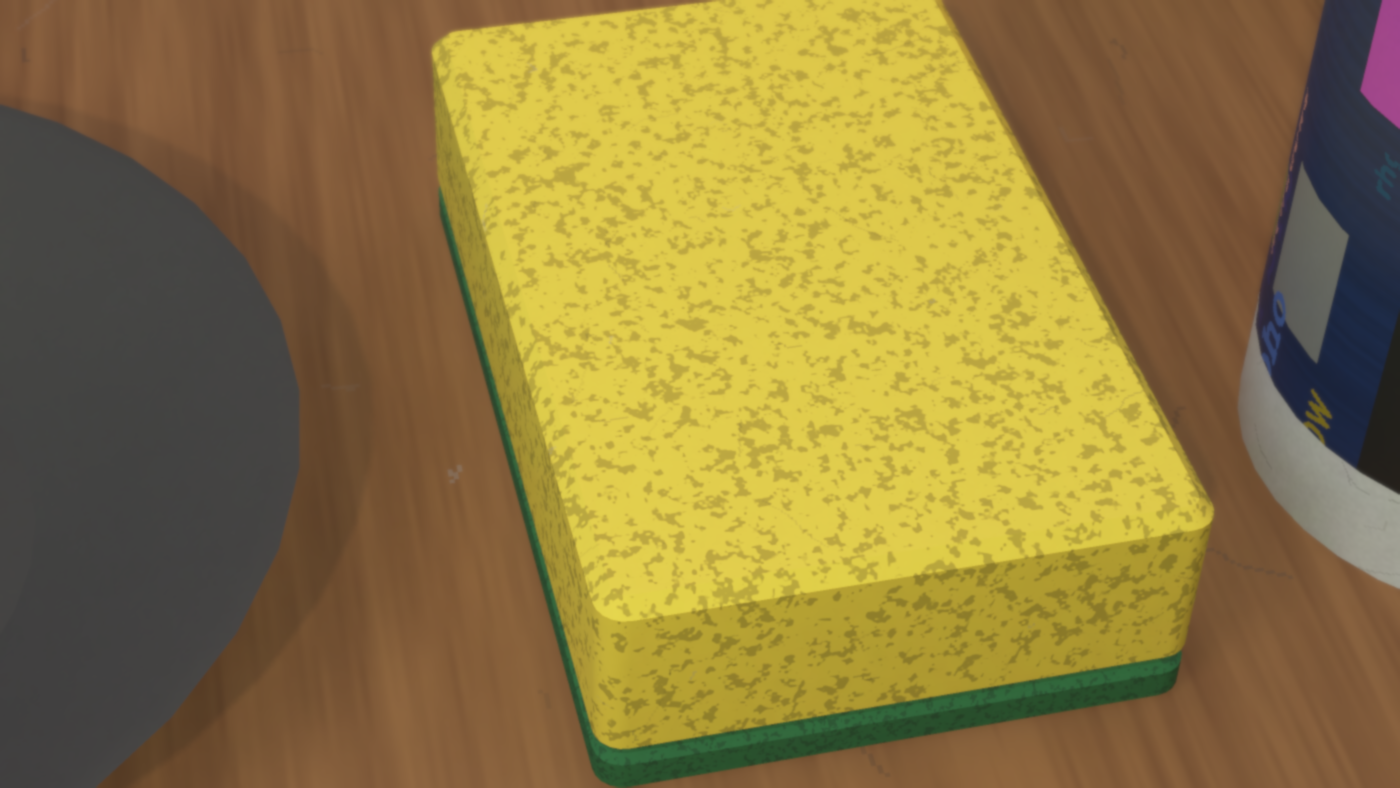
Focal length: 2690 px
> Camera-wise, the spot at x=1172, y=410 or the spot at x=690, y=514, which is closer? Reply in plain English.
The nearer one is the spot at x=690, y=514.
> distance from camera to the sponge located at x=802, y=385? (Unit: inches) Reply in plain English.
Looks like 13 inches.
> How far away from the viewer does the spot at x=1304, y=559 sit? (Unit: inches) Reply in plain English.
About 14 inches.
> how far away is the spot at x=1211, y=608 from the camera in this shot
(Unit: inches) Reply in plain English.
Approximately 13 inches.
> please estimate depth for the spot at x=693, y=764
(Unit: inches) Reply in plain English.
About 12 inches from the camera.
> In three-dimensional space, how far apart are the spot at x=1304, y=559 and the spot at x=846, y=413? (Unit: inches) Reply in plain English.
About 3 inches, straight-line.
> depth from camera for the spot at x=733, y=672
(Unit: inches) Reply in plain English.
Close to 12 inches.
